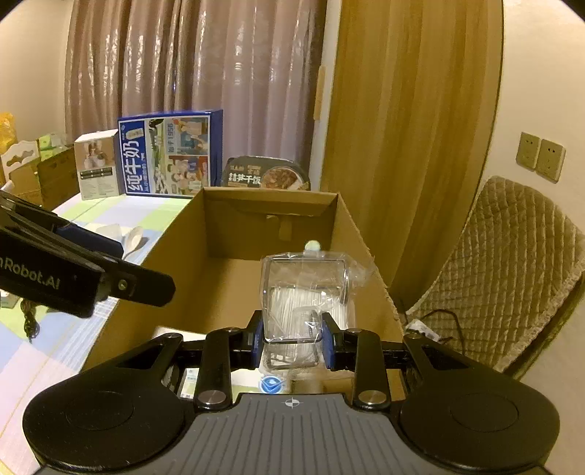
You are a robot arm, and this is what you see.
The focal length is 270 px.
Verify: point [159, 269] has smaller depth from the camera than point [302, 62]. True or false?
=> true
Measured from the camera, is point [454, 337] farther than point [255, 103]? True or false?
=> false
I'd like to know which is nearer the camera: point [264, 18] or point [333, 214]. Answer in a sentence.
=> Of the two, point [264, 18] and point [333, 214], the one nearest the camera is point [333, 214].
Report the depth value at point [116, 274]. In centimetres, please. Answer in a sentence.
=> Relative to the camera, point [116, 274] sits at a depth of 10 cm.
